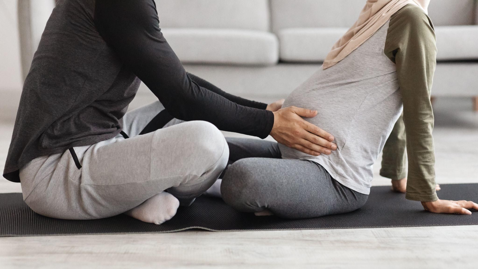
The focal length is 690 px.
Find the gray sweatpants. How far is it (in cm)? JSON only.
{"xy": [127, 169], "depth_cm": 176.2}
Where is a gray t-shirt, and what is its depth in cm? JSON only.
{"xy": [353, 111], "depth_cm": 189.0}
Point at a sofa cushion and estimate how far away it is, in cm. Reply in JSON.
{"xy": [223, 46], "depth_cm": 326.2}
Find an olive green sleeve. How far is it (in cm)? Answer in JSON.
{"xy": [416, 94], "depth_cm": 183.0}
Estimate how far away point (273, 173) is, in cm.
182.9
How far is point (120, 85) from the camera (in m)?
1.831
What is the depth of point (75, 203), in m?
1.822
